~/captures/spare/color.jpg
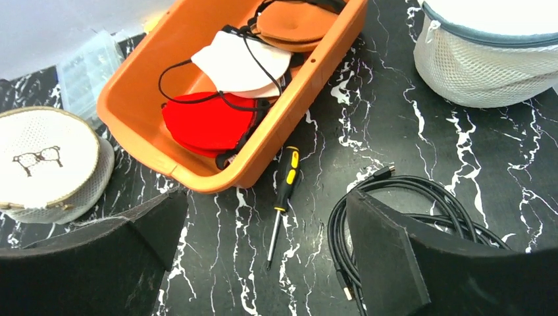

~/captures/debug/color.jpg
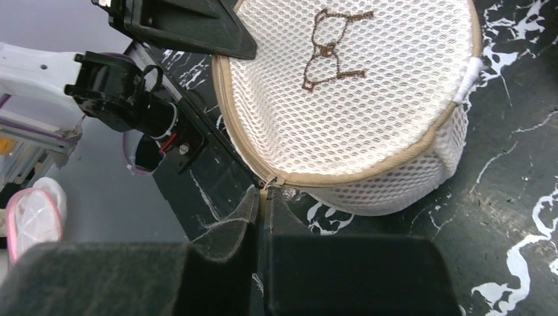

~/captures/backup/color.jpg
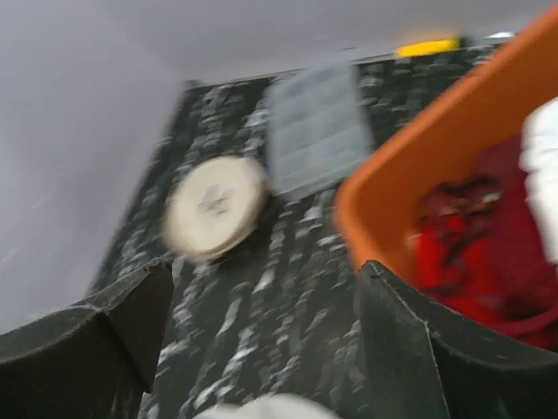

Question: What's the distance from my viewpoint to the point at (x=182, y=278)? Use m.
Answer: Roughly 0.687 m.

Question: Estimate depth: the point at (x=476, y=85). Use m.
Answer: Roughly 0.419 m.

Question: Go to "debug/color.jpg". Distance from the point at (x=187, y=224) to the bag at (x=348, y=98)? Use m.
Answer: Around 0.309 m, point to point.

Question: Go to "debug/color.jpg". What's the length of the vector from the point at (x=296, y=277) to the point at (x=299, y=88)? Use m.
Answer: I get 0.157 m.

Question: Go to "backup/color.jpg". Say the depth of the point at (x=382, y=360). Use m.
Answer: Somewhere near 0.113 m.

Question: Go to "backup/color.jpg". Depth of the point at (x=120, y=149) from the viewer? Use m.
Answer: Roughly 0.870 m from the viewpoint.

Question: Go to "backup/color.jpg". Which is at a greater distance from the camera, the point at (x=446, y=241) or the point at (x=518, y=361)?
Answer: The point at (x=446, y=241) is the more distant one.

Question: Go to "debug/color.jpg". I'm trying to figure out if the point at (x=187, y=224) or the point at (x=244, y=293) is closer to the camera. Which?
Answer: Pretty sure it's the point at (x=244, y=293).

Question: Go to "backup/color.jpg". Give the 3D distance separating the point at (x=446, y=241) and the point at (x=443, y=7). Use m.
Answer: Straight line: 0.339 m.

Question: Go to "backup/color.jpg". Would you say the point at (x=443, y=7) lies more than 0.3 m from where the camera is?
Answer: yes

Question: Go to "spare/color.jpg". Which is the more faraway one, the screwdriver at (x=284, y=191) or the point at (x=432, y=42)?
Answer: The screwdriver at (x=284, y=191) lies farther out.

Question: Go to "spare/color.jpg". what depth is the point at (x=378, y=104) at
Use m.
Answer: Maybe 0.387 m.

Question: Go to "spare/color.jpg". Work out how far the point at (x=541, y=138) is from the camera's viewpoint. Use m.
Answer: Around 0.312 m.

